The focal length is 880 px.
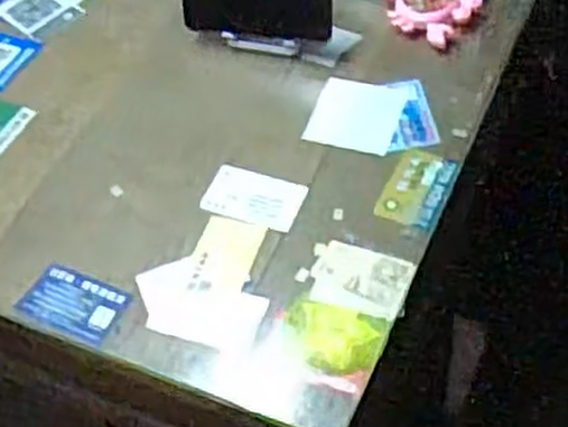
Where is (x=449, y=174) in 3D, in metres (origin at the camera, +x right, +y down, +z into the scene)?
(0.154, -0.036, 0.809)

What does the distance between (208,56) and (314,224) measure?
0.282 m

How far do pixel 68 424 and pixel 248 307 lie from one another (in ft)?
2.492

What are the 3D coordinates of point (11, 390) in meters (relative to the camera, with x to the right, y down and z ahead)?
(-0.422, 0.274, 1.385)

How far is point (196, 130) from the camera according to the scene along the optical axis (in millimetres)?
911

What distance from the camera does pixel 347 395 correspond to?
692mm

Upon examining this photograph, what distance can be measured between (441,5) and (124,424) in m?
0.837

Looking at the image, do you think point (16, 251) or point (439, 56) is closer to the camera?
point (16, 251)

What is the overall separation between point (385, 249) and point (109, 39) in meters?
0.458

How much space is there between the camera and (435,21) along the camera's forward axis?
0.938 m

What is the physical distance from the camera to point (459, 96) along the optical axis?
0.888m

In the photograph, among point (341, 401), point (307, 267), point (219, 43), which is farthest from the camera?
point (219, 43)

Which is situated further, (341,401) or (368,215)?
(368,215)

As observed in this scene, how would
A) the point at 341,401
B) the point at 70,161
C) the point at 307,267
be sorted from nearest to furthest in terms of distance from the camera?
the point at 341,401, the point at 307,267, the point at 70,161

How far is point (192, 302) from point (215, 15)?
36.0cm

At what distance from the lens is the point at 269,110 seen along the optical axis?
0.915 m

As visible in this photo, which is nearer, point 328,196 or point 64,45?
point 328,196

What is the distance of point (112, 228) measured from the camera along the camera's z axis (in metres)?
0.829

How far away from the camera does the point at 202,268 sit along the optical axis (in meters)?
0.774

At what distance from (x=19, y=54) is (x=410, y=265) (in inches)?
21.52

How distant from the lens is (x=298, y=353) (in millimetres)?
717

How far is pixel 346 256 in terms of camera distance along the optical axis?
76.4cm

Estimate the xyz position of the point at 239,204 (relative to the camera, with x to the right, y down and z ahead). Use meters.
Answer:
(-0.041, -0.008, 0.816)
